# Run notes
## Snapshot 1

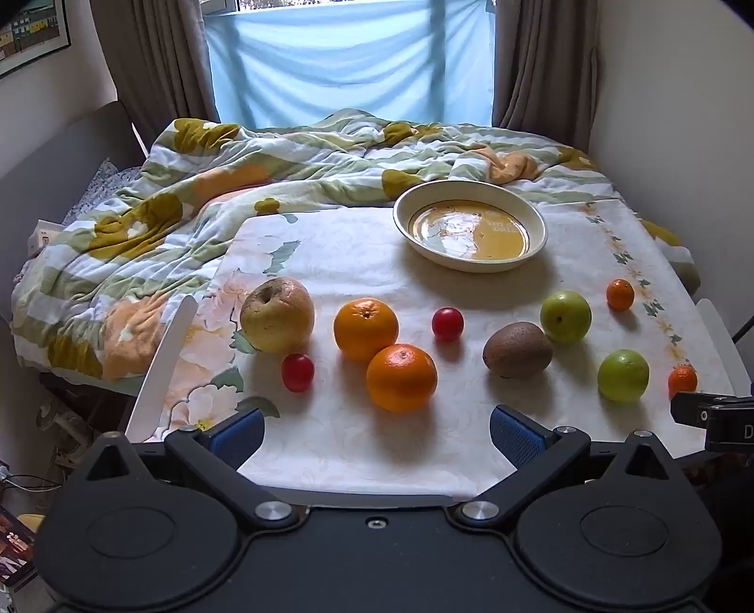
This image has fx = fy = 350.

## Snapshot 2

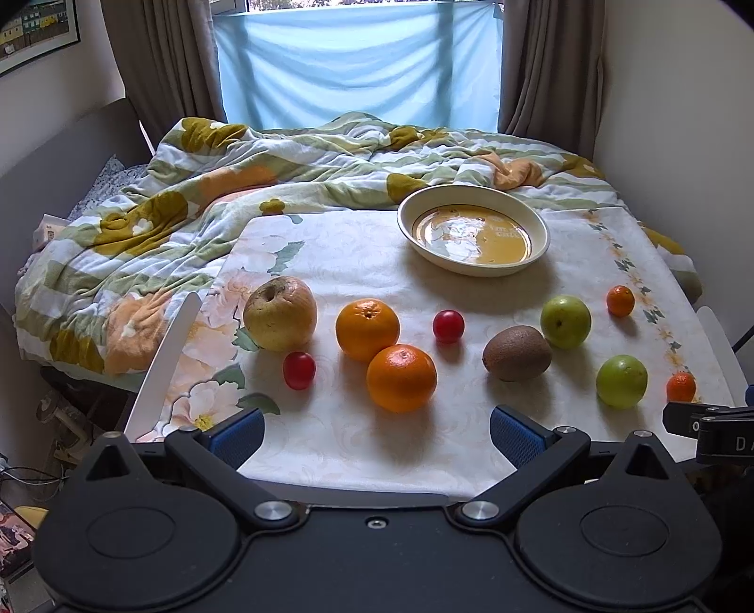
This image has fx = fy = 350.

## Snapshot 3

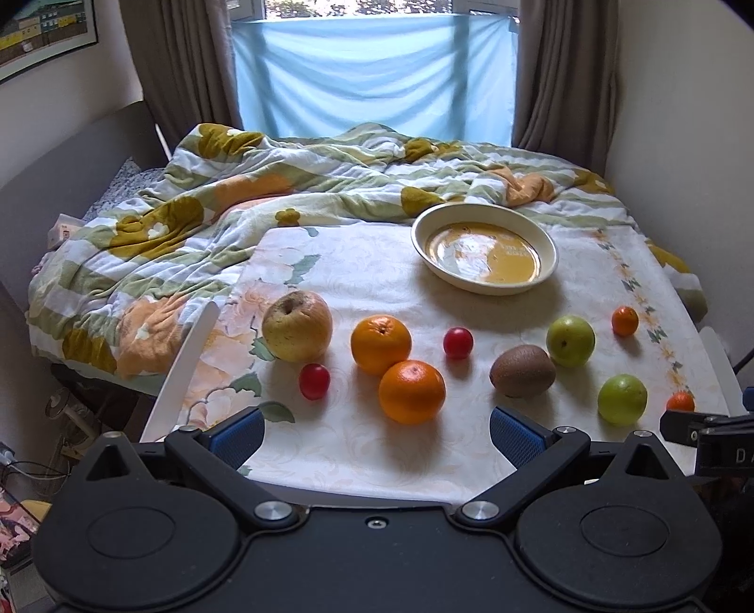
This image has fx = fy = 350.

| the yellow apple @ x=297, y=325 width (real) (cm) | 6.9 |
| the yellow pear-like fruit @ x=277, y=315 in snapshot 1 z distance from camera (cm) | 29.3 |
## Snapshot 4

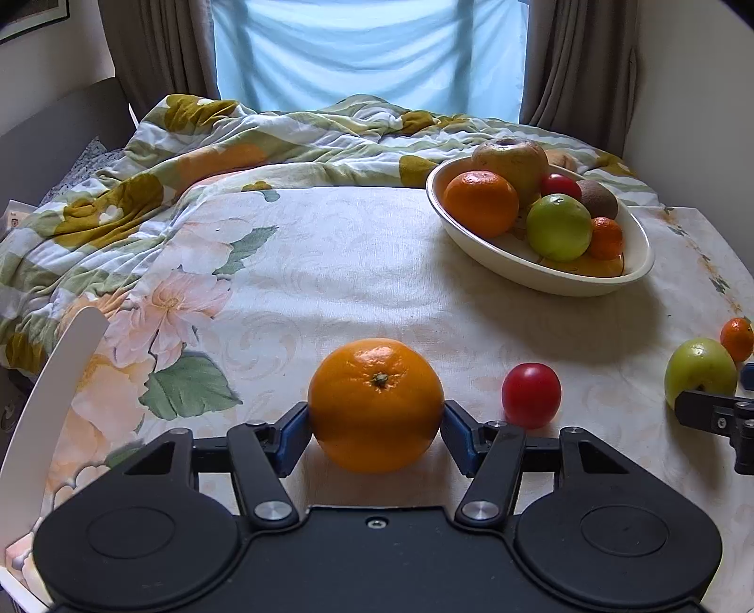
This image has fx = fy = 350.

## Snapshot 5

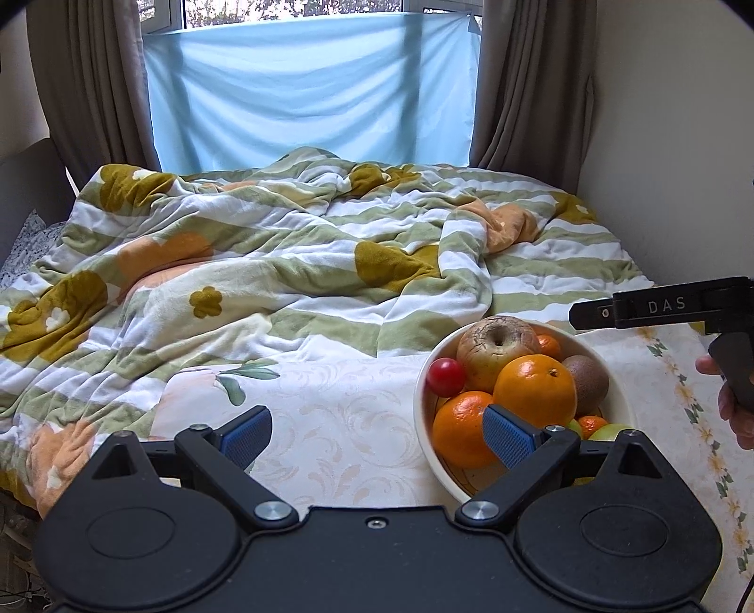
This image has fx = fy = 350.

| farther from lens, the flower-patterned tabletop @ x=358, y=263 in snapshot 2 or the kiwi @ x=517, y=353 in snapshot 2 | flower-patterned tabletop |
